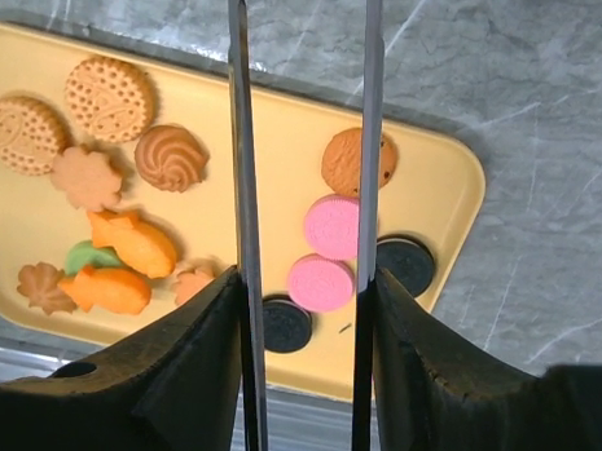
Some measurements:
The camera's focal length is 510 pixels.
How far from the camera would you say the orange cookie @ x=110, y=94 is? Answer: It's about 273 millimeters away.
Operator question: is the orange cookie @ x=110, y=94 on the right of the gripper? Write 1 for yes and 0 for no. Answer: 0
How far is the yellow tray @ x=23, y=222 laterally from where the fingertips are? Answer: 197 millimeters left.
